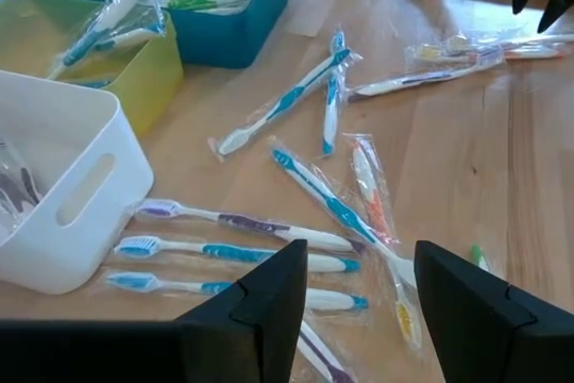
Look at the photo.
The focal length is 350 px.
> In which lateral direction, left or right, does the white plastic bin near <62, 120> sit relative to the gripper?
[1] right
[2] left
[2]
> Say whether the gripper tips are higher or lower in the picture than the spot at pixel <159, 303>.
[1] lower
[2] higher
[2]
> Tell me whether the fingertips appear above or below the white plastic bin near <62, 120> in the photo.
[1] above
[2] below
[2]
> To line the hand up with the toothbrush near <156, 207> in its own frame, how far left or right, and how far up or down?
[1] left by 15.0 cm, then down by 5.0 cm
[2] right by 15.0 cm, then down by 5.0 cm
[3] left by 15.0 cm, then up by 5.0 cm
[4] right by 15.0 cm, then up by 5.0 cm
[1]
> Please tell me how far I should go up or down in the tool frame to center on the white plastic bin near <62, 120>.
Up by 1.6 cm
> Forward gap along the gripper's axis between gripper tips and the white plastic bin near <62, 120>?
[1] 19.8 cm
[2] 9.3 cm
[1]
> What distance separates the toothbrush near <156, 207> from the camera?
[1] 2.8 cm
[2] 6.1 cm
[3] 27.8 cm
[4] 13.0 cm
[3]
